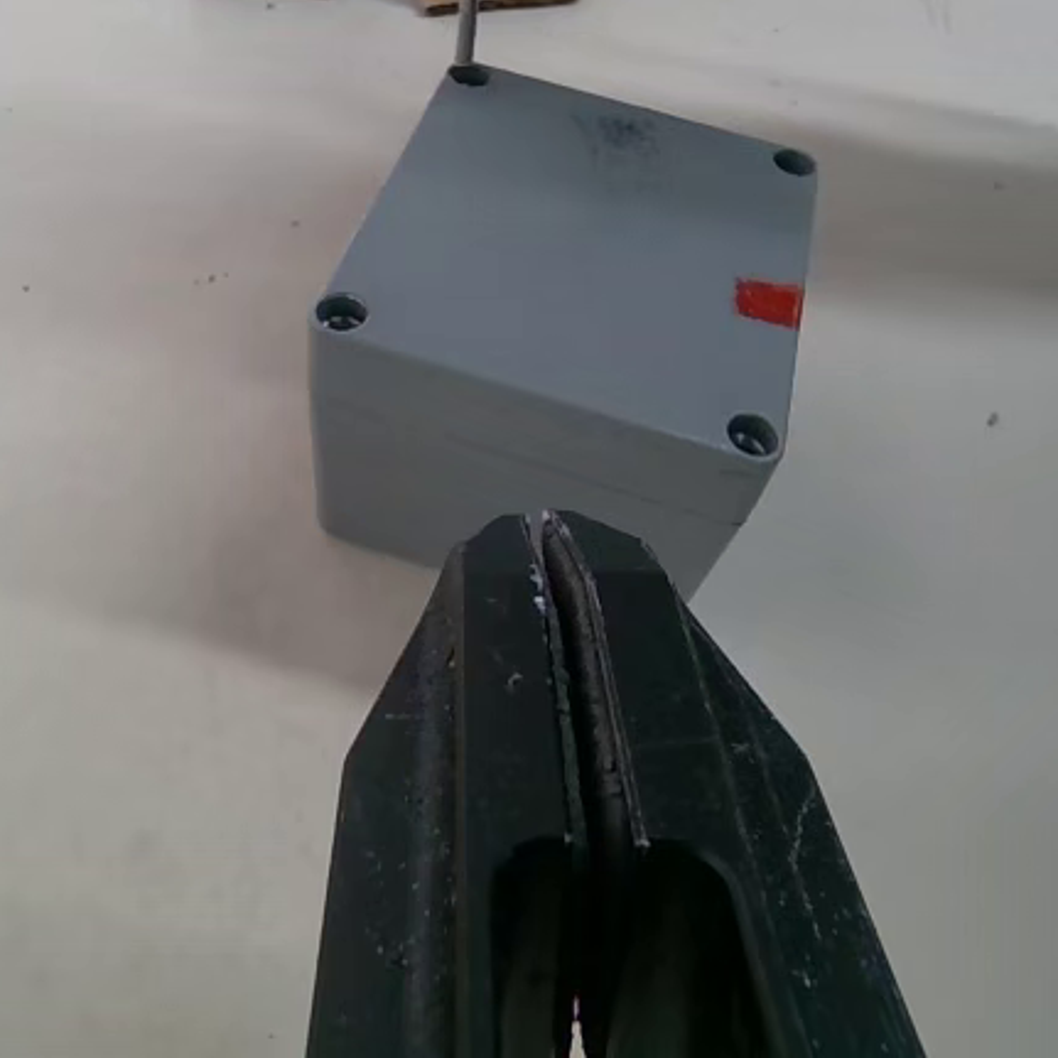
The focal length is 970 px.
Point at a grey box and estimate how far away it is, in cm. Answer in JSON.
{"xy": [556, 320], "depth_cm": 14.2}
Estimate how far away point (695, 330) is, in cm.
14.4
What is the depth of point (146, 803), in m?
0.154
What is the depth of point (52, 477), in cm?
18.6
